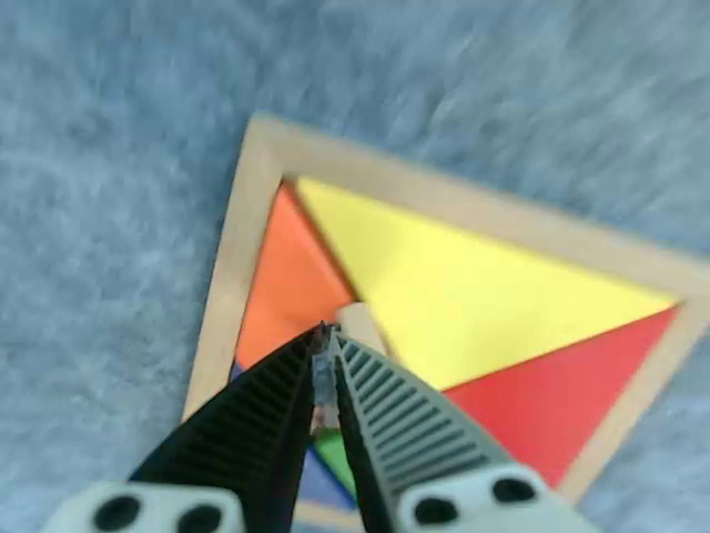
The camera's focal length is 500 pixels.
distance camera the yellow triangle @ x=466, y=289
Approximately 5.0 inches.

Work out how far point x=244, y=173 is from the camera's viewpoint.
Approximately 4.7 inches.

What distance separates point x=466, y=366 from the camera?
Approximately 5.4 inches.

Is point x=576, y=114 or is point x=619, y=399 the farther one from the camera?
Point x=619, y=399.

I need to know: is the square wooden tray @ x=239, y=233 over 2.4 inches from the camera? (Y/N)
Y.

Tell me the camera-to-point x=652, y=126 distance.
Approximately 4.9 inches.

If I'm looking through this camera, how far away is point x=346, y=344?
Approximately 4.7 inches.

